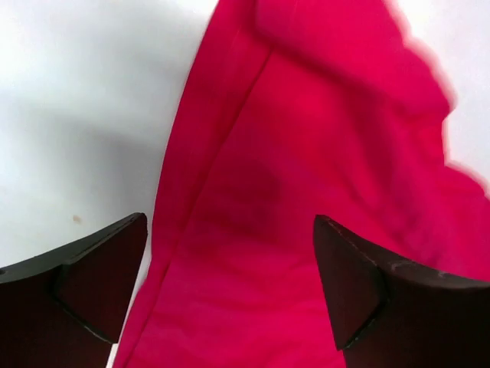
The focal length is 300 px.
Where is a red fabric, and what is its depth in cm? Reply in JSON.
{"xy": [253, 230], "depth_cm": 20.9}
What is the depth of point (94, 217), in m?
0.20
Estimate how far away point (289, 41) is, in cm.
15.2
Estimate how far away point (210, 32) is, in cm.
15.0
